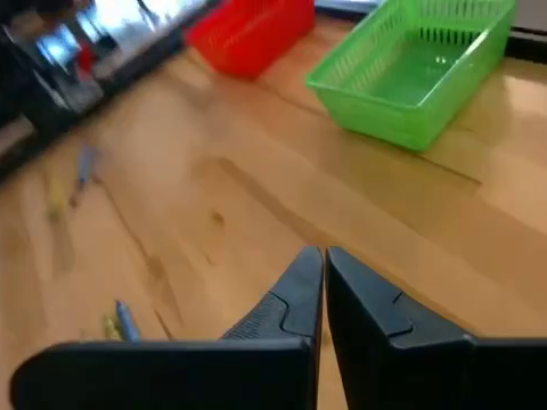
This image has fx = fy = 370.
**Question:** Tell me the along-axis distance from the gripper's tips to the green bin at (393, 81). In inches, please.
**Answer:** The gripper's remaining advance to be level with the green bin at (393, 81) is 10.6 inches.

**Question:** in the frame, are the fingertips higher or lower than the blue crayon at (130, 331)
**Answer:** In the frame, the fingertips appear higher than the blue crayon at (130, 331).

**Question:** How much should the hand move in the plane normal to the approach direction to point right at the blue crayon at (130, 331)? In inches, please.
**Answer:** In gripper coordinates, pointing the fingers straight at the blue crayon at (130, 331) calls for a shift of 5.3 inches left and 5.3 inches down.

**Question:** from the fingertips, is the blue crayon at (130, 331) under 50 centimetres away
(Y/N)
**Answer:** Y

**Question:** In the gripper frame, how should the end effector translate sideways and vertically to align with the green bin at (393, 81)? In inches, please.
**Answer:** In the gripper's frame, pointing the fingers straight at the green bin at (393, 81) calls for a shift of 3.2 inches right and 1.6 inches up.

